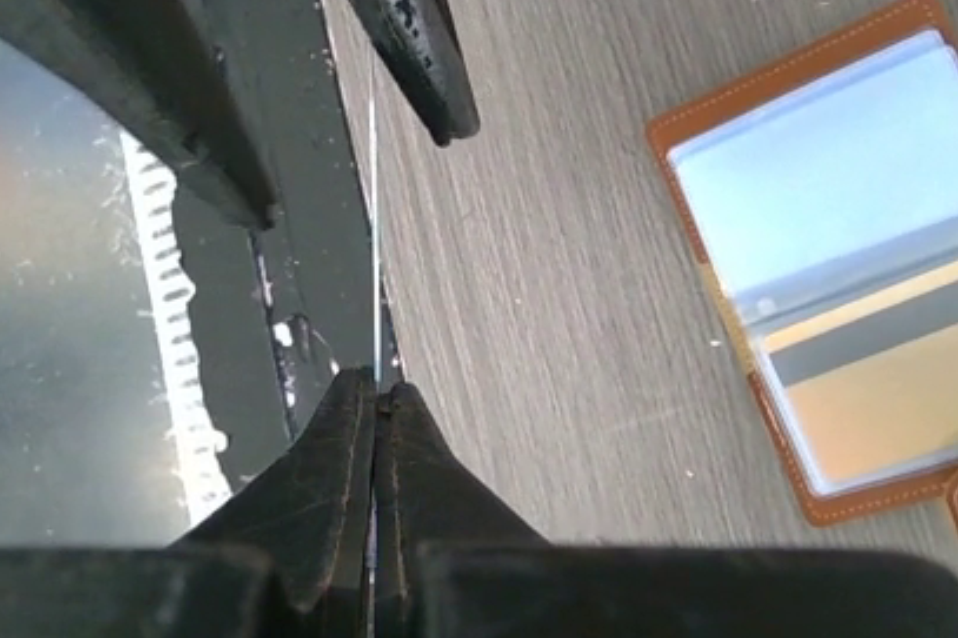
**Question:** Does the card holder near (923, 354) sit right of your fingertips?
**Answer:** Yes

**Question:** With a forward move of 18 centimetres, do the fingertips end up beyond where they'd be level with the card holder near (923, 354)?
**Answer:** Yes

